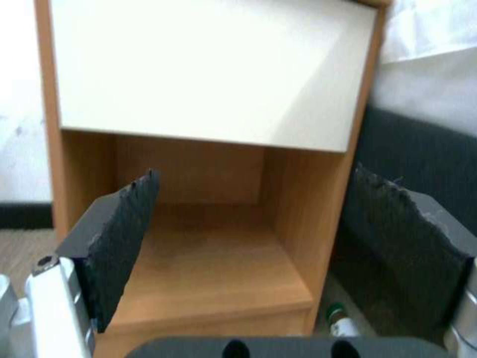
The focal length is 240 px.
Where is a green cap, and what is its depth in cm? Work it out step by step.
Pixel: (337, 306)
Endpoints: (325, 317), (342, 304)
Apparent size = √((342 - 325)² + (317 - 304)²) = 21 px
True size ≈ 4.2 cm
Depth = focal length · true size / apparent size = 240 · 4.2 / 21 = 48.0 cm
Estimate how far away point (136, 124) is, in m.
0.285
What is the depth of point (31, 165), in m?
0.598
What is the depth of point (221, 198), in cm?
69.6
